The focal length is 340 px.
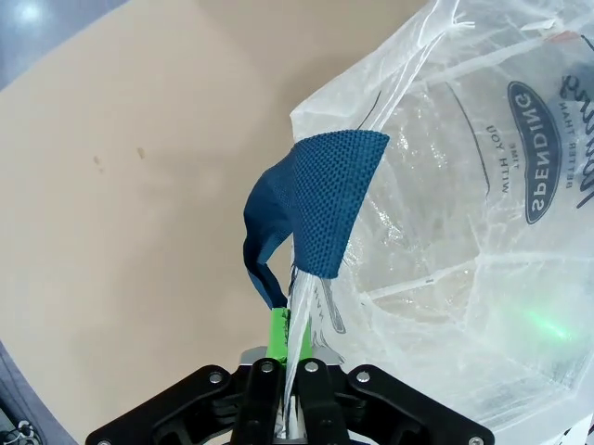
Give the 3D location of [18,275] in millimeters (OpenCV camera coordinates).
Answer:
(-358, 61, 337)

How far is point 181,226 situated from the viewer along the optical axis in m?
0.366

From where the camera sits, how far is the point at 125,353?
37.6cm

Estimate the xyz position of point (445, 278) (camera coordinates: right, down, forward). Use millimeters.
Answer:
(158, 50, 314)

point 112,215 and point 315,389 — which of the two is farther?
point 112,215

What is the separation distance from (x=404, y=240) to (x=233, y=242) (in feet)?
0.611

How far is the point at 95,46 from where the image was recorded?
1.029ft

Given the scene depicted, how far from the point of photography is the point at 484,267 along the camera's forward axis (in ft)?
0.985

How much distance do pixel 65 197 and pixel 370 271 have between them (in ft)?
1.163

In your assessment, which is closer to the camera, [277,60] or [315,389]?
[315,389]

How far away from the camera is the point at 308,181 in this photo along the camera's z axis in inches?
4.07

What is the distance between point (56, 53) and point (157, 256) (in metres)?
0.293

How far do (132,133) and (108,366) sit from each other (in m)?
0.299

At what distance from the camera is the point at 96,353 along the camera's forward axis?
0.370m

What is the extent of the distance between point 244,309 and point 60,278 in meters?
0.238

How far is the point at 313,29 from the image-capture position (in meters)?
0.350

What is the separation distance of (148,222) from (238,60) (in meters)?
0.210

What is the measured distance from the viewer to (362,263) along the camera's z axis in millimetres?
315

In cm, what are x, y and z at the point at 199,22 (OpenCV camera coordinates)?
(-10.5, -24.0, 32.9)

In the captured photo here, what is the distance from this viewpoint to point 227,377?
95 millimetres

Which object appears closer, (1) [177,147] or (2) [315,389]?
(2) [315,389]
